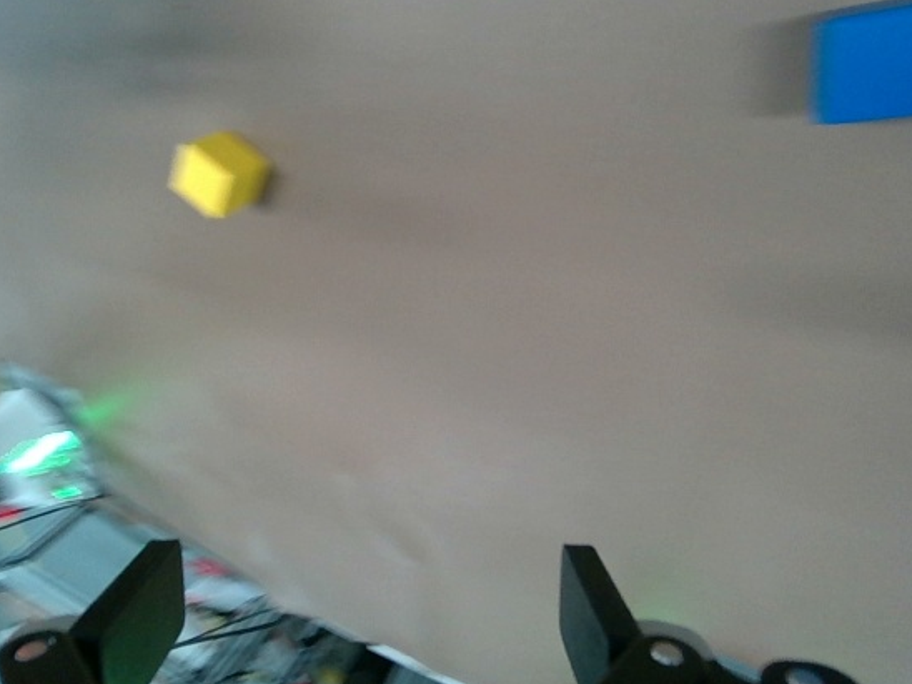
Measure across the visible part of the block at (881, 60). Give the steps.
Real size ≈ 5.0 cm
Endpoints: (881, 5), (881, 118)
Size in the image = 118 - 5 = 113 px
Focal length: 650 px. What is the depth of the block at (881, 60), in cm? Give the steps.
Depth = focal length * real size / size in the image = 650 * 5.0 / 113 = 28.8 cm
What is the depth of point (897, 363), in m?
0.401
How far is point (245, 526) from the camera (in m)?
0.904
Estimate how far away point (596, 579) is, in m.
0.128
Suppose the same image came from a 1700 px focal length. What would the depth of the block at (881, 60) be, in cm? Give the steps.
Depth = focal length * real size / size in the image = 1700 * 5.0 / 113 = 75.2 cm
